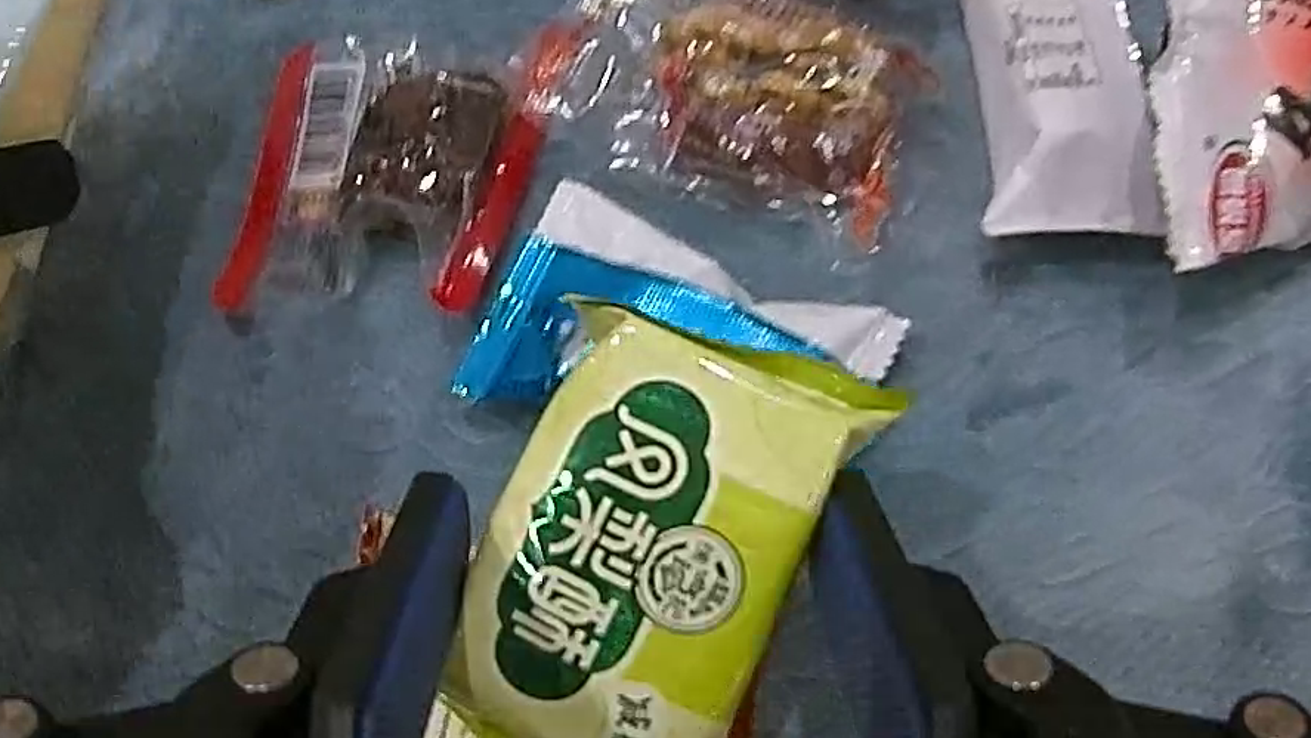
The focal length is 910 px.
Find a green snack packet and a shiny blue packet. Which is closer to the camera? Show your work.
Green snack packet: pixel (637, 556), depth: about 10.8 cm
Shiny blue packet: pixel (523, 349), depth: about 18.5 cm
Depths: 10.8 < 18.5
Closer to the camera: green snack packet
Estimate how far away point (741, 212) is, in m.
0.201
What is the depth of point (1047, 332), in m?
0.175
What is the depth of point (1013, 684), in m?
0.070
